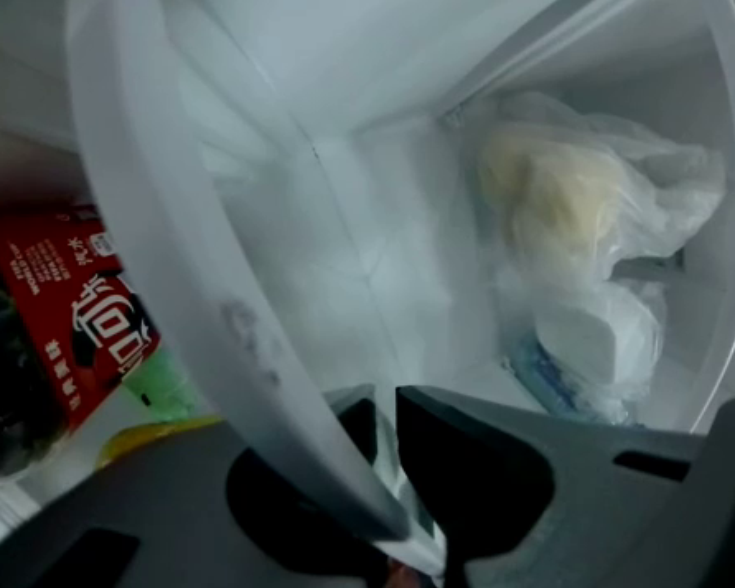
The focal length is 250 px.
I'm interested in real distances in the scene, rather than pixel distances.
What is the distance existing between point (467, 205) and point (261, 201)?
0.831 feet

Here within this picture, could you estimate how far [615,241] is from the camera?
5.68 inches

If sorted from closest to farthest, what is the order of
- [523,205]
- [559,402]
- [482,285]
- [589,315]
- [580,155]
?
[580,155] < [589,315] < [523,205] < [559,402] < [482,285]

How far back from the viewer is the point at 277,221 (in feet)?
0.903

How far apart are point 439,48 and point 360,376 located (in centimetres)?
38.1

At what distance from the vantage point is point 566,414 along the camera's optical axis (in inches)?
9.52

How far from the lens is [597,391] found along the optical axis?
0.184 meters

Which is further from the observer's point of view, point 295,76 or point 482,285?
point 482,285

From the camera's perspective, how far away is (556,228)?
170mm

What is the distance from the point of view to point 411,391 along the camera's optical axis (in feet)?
0.322

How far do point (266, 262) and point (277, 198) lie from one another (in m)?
0.078

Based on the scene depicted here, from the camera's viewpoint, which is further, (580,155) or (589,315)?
(589,315)

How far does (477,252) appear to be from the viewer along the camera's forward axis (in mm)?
320

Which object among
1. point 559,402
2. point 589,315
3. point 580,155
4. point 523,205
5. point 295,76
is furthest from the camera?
point 559,402

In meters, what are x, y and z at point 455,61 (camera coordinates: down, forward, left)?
(-0.161, 0.124, -0.059)

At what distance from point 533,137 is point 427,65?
0.111 m

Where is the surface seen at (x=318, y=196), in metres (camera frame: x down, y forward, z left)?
(-0.111, 0.272, 0.057)

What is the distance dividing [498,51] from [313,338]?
1.168ft

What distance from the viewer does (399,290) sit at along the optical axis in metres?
0.326

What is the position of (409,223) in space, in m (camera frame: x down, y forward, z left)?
(-0.088, 0.296, -0.052)

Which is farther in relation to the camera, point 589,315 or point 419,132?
point 419,132

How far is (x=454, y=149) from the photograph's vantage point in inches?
10.48

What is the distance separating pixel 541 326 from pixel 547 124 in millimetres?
212
